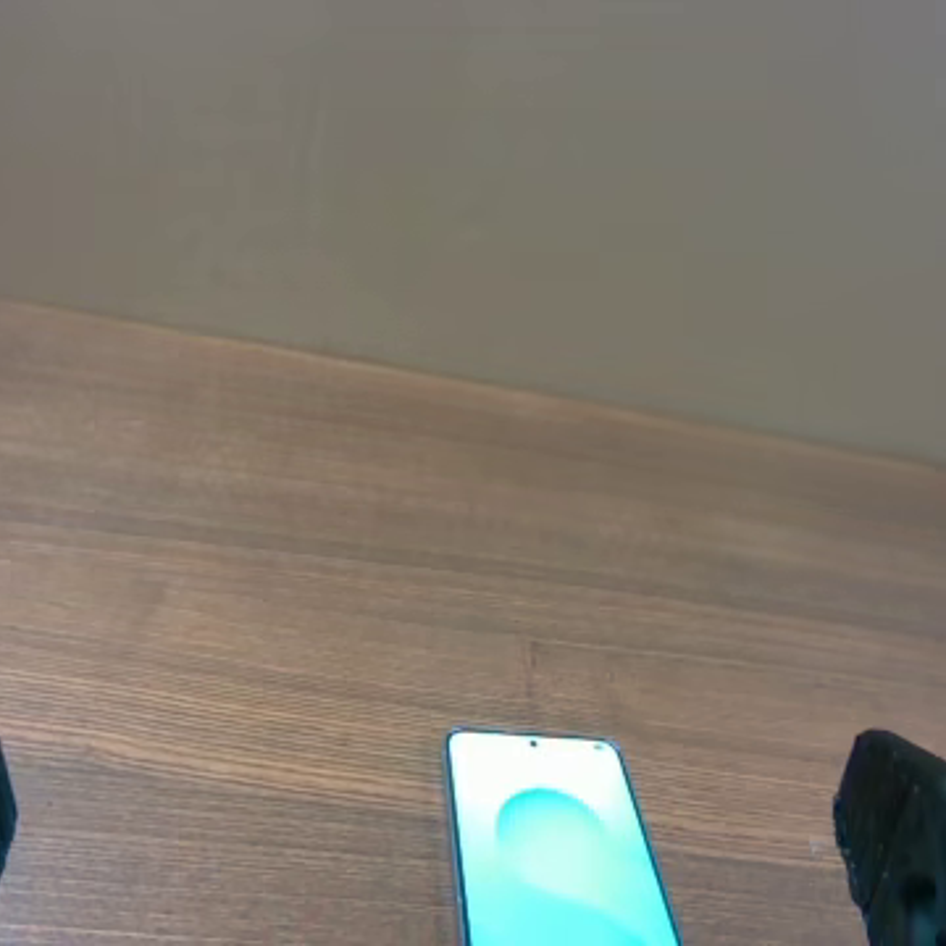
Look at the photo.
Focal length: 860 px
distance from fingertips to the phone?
My estimate: 21.7 cm.

